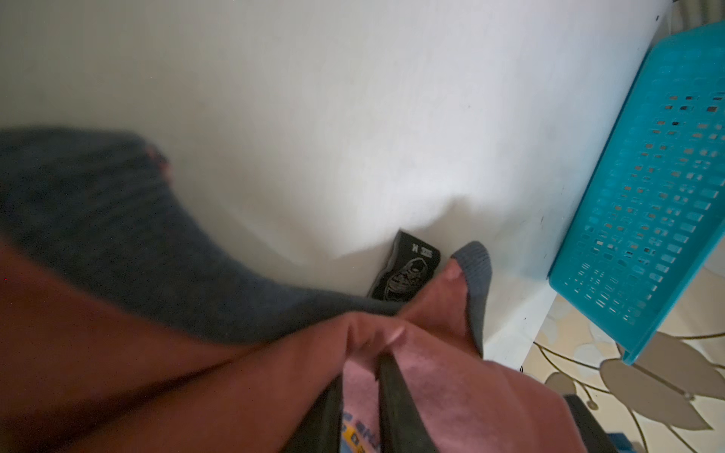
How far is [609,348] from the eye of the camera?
1.610 ft

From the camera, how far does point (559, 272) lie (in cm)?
34.5

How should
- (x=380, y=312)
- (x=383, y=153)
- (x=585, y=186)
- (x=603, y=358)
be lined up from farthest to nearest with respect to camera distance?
1. (x=603, y=358)
2. (x=585, y=186)
3. (x=380, y=312)
4. (x=383, y=153)

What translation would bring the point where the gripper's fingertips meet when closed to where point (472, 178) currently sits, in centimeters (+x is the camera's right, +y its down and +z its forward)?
(5.5, -7.3, 2.9)

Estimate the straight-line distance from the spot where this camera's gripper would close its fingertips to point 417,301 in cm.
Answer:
3.5

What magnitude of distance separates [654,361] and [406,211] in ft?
2.136

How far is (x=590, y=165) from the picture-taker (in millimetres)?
287

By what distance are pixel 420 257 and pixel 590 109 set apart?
0.712 ft

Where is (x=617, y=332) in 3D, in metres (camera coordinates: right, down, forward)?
(0.292, 0.112, 0.288)

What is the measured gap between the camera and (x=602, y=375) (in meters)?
0.499

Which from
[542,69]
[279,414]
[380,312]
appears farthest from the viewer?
[542,69]

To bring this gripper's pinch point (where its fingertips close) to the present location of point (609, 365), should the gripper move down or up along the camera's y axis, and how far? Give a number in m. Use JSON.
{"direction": "down", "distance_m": 0.203}

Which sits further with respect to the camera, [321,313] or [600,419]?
[600,419]

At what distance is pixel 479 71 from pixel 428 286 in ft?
0.270

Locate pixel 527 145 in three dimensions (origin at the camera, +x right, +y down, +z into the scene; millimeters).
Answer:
(99, -45, 150)

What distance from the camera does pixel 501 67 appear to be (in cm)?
10.4

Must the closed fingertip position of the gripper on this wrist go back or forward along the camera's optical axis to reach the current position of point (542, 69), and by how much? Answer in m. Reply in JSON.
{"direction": "forward", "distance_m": 0.034}

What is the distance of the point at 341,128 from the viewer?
69mm

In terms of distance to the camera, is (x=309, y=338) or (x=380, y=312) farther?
(x=380, y=312)

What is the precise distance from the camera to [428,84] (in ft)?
0.270

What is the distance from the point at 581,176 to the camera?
0.913 ft

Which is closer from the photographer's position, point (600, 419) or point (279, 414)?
point (279, 414)

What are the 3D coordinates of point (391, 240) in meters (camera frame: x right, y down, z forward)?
(0.012, 0.005, 0.104)

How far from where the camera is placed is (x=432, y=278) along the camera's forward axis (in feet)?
0.398

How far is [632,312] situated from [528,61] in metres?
0.316

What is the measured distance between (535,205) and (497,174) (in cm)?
10.0
